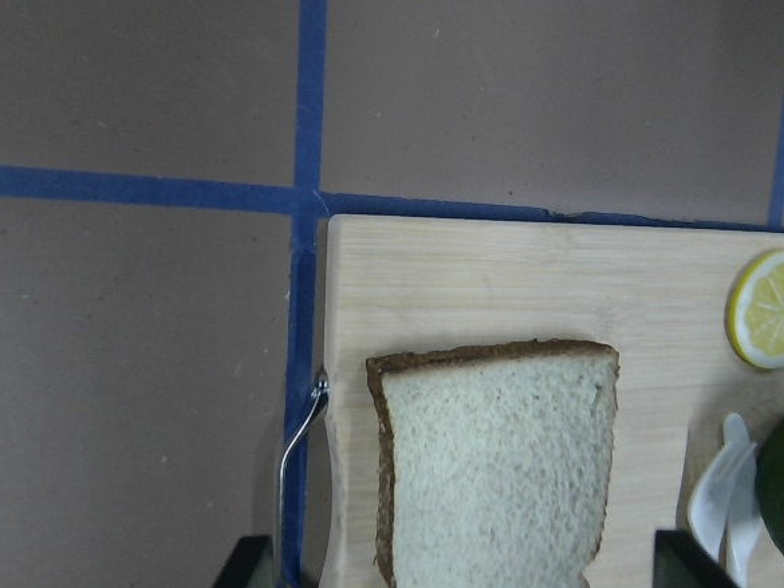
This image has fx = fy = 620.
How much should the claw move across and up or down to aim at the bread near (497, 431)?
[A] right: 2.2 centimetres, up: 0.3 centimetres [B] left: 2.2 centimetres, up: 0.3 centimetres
[A]
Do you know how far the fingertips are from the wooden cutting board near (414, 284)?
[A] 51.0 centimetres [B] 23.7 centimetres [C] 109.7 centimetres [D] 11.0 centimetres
[D]
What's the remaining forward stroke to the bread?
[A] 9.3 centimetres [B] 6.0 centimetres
[A]
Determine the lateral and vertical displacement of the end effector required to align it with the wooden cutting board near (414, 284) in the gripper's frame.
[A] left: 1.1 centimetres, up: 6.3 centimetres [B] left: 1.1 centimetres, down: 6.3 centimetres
[A]
